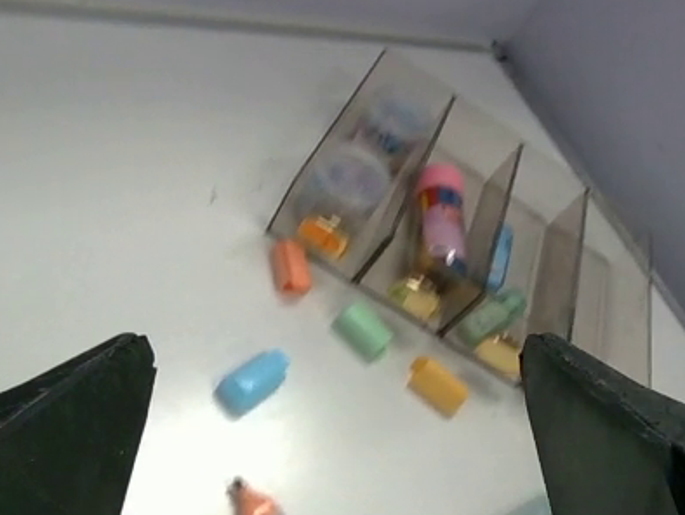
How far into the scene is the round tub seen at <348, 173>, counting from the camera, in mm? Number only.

506

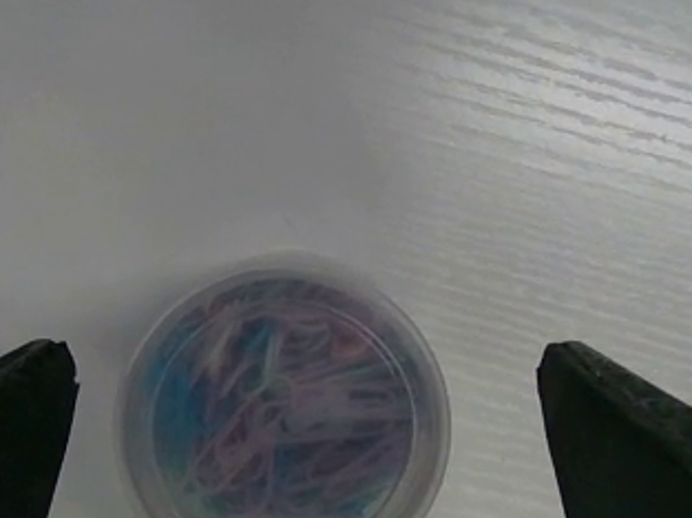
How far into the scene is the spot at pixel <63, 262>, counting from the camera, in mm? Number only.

200

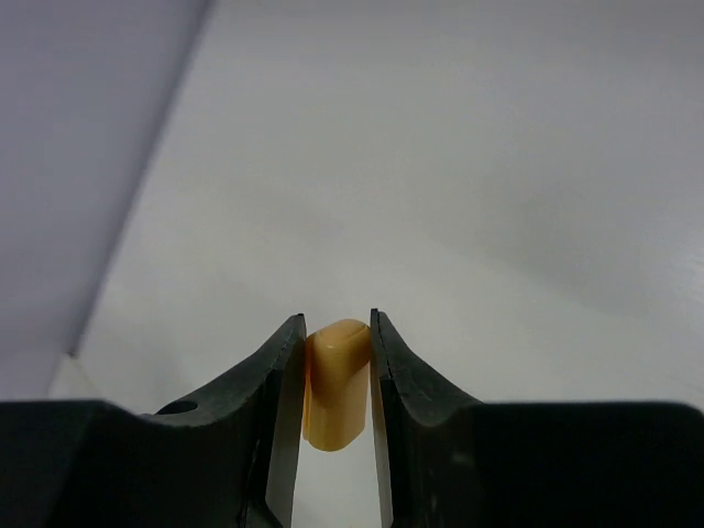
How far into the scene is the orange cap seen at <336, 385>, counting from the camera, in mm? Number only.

135

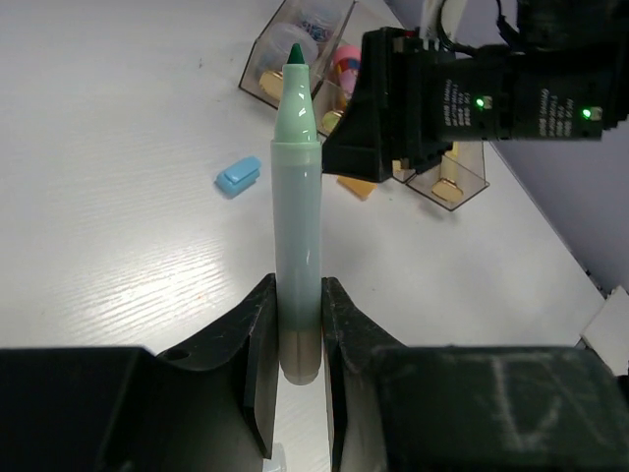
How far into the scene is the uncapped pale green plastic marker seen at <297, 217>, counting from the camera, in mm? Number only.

107

